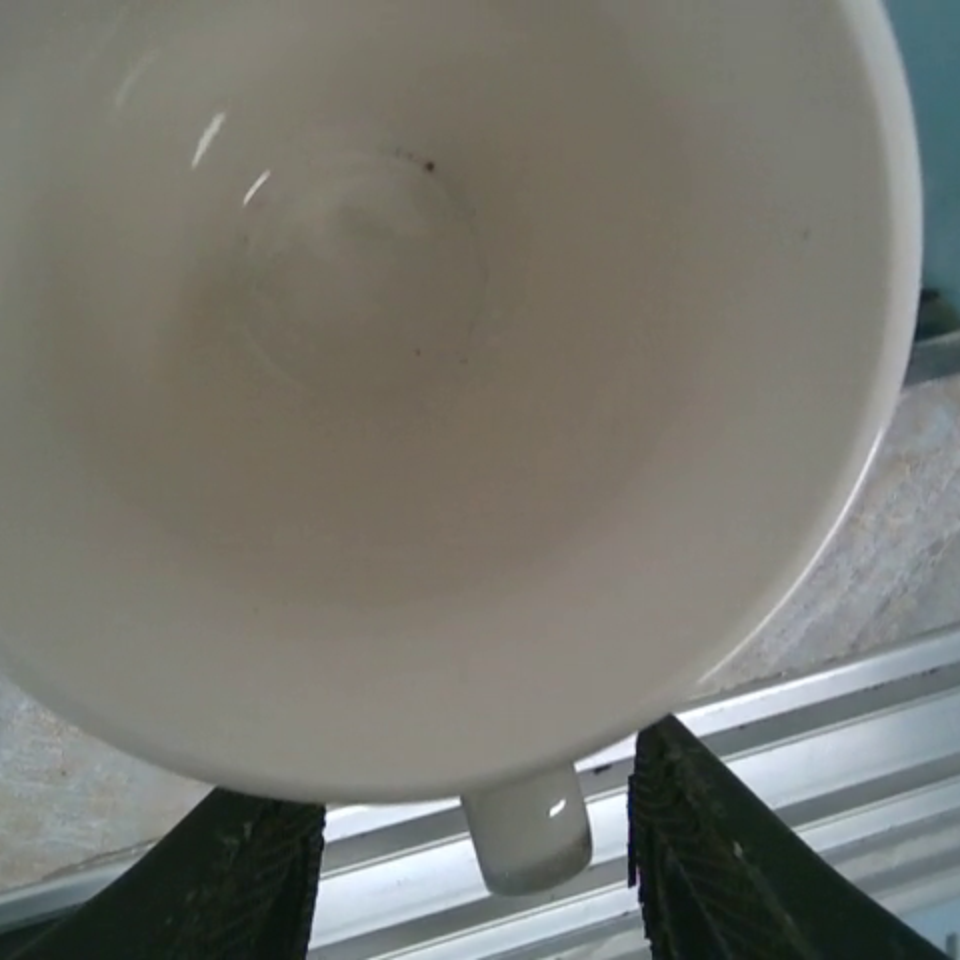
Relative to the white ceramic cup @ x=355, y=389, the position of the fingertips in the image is lower.
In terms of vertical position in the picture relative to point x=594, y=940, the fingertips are further up.
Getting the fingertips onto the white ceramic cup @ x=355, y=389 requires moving 0.9 inches left, 0.9 inches up and 2.6 inches forward.
